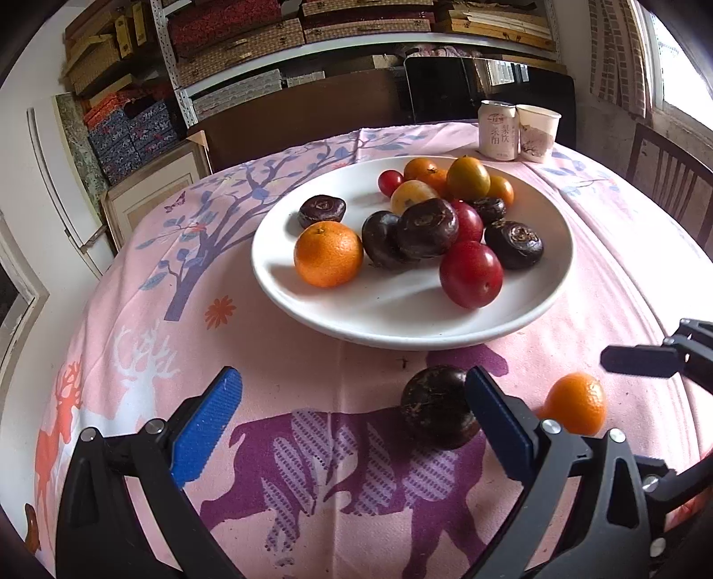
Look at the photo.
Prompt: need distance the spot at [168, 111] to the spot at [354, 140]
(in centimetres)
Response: Best guess: 106.2 centimetres.

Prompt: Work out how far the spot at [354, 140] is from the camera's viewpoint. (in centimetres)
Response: 45.3 centimetres from the camera.

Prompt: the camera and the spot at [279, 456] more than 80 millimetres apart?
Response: yes

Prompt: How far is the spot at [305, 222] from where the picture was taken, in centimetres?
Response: Its depth is about 23.5 centimetres.

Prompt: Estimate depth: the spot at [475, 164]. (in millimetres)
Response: Approximately 186 millimetres.

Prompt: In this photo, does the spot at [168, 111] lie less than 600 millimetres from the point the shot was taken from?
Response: no

